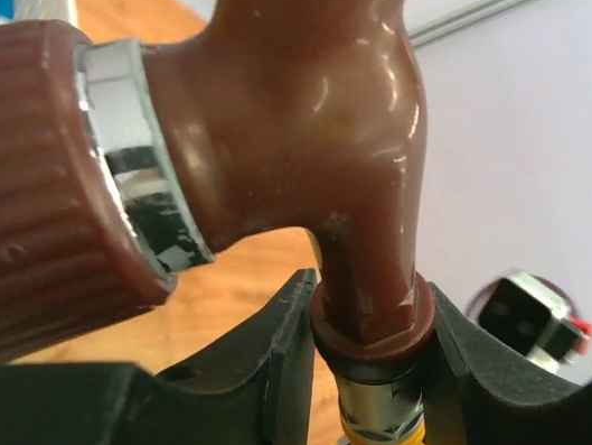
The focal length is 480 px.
What's the z-distance of the point at (456,257) from the camera? Give it in m. Roughly is fine.
0.84 m
Give the 3D distance separating the point at (401,145) and the point at (456,257). Give it in m. Roughly is fine.
0.82 m
What depth does the camera see the point at (174,86) at? Give it in m. Roughly is fine.
0.07 m
camera to the point at (302,365) distance pls
Give it in m. Roughly is fine.
0.11 m
So how far away from us is the point at (115,96) in this picture? Give it in m. Roughly is fine.
0.07 m
Could you figure out which of the point at (492,224) and the point at (401,145) is farther away?
The point at (492,224)
